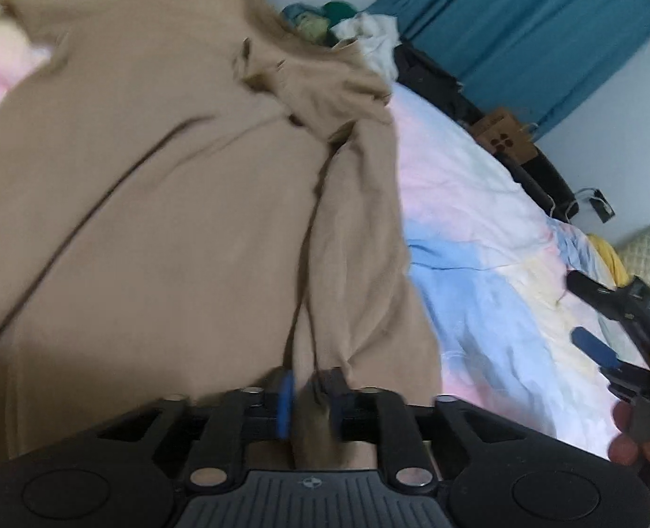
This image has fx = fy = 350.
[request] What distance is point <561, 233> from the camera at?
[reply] Around 962 mm.
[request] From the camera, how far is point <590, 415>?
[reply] Around 413 mm.
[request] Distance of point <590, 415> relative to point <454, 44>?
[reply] Around 1728 mm.
